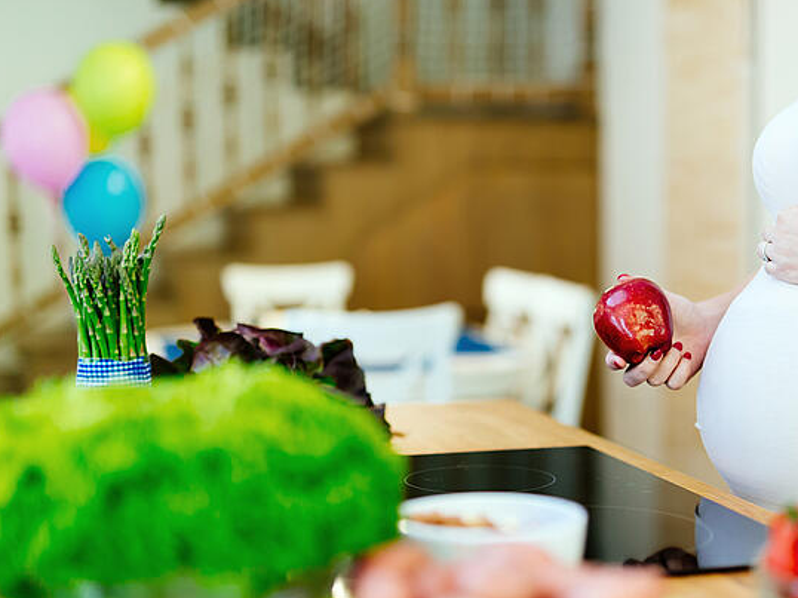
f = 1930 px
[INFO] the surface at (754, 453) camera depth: 2.03 m
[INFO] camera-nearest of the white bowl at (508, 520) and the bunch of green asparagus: the white bowl
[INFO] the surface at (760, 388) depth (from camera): 2.04 m
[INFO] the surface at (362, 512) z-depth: 1.30 m
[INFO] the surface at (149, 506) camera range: 1.25 m
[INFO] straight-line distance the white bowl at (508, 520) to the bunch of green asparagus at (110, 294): 0.64 m
